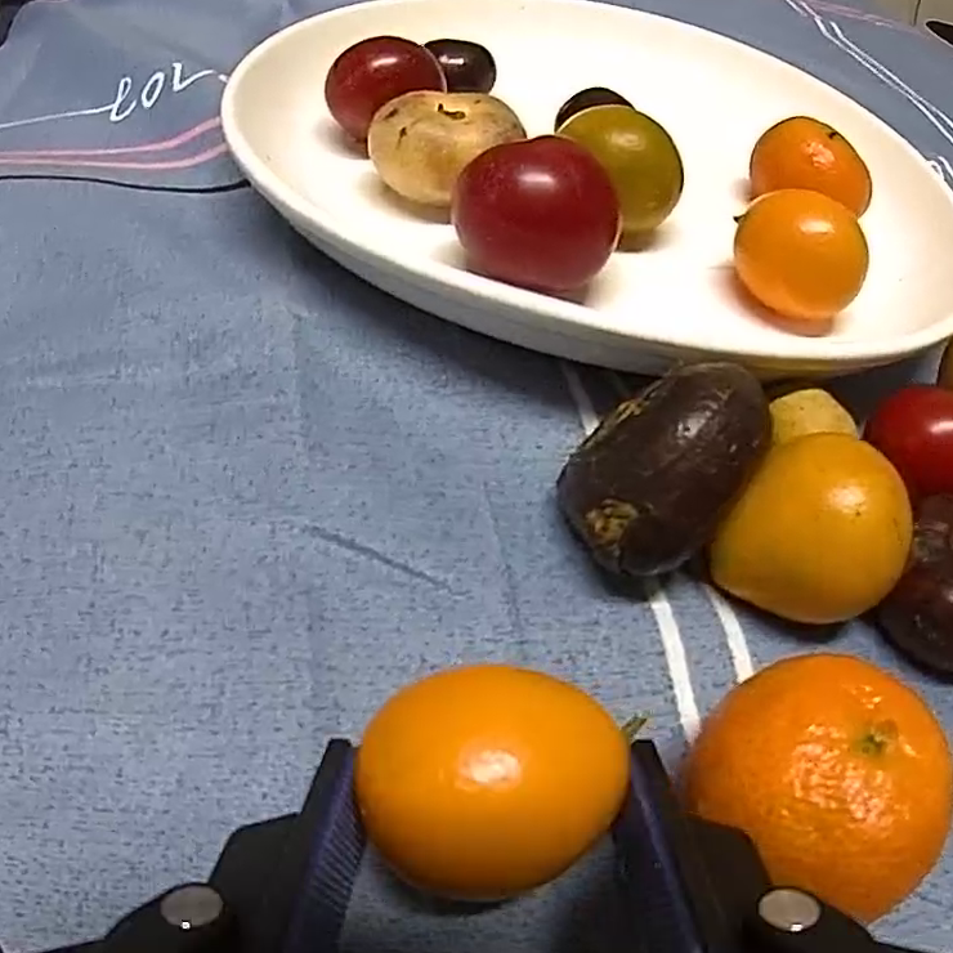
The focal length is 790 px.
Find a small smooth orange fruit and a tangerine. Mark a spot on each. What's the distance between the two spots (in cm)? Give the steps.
Small smooth orange fruit: at (495, 797), depth: about 9.8 cm
Tangerine: at (823, 784), depth: about 10.0 cm
Offset in the image plane: about 4.6 cm
Depth offset = 10.0 - 9.8 = 0.2 cm
Total distance = sqrt(offset in the image plane^2 + depth offset^2) = sqrt(4.6^2 + 0.2^2) = 4.6 cm
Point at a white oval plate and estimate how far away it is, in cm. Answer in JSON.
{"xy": [617, 347], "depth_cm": 16.2}
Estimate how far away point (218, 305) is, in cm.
18.8
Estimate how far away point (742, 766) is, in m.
0.107
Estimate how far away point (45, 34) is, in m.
0.321
